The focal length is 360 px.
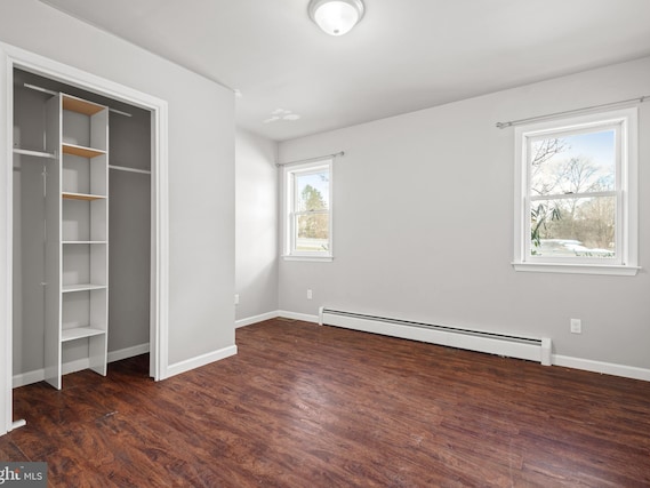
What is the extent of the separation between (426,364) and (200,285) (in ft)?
7.31

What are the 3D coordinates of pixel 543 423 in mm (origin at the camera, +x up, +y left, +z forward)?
(-1139, -1386, 2259)

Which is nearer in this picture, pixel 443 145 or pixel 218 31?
pixel 218 31

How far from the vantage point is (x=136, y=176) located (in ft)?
12.1

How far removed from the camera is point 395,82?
11.3 feet

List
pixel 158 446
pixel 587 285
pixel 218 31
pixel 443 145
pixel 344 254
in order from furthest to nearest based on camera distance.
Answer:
pixel 344 254 → pixel 443 145 → pixel 587 285 → pixel 218 31 → pixel 158 446

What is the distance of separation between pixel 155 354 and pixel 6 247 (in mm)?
1311

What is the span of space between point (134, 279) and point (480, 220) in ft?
11.9

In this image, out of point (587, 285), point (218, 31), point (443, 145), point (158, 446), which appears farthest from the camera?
point (443, 145)

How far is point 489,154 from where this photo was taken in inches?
145

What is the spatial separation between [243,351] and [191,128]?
87.9 inches

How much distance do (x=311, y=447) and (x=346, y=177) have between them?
135 inches

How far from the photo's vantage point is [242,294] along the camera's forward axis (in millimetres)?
4880

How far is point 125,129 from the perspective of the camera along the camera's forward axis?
3.58 metres

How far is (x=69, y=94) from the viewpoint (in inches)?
122

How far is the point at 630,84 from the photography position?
2974mm

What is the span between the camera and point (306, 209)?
5286 millimetres

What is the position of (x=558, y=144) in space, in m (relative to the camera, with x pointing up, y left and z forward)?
(0.95, -2.23, 3.40)

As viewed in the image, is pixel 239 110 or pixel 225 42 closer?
pixel 225 42

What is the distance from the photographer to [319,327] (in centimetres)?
480

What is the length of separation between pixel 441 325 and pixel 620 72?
2839 millimetres

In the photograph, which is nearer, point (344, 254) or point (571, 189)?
point (571, 189)

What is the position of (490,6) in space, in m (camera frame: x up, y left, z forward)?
(1.53, -1.07, 2.31)
